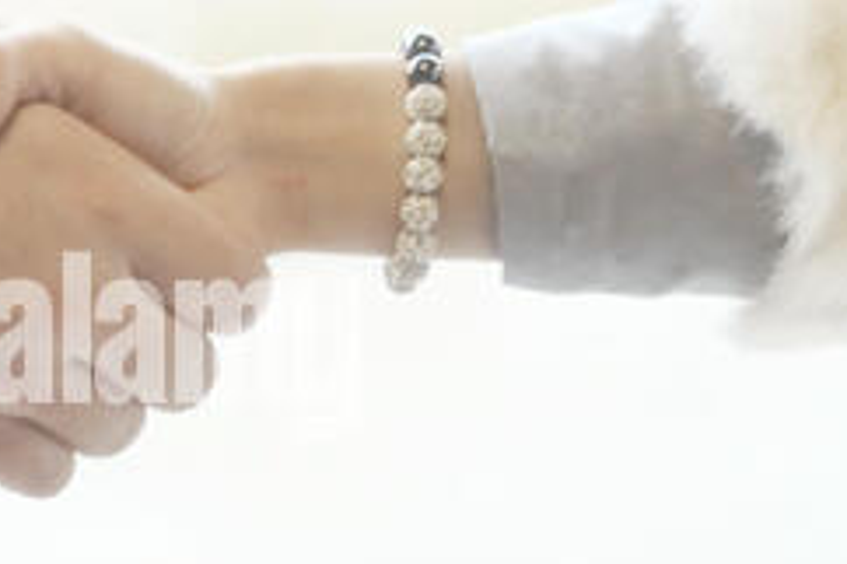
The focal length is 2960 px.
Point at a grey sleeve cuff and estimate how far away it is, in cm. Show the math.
Pixel: (621, 159)
Opposite edges: (502, 33), (747, 292)
Apparent size = sqrt((747 - 502)^2 + (292 - 33)^2) = 357 px
Actual size: about 9.6 cm
Depth = focal length * actual size / apparent size = 2960 * 9.6 / 357 = 79.6 cm
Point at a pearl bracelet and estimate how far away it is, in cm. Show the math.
Pixel: (421, 162)
Opposite edges: (411, 289), (428, 33)
Apparent size = sqrt((428 - 411)^2 + (289 - 33)^2) = 257 px
Actual size: about 7.0 cm
Depth = focal length * actual size / apparent size = 2960 * 7.0 / 257 = 80.6 cm
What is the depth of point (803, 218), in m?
0.770
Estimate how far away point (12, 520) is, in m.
1.013
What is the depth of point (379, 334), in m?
1.027
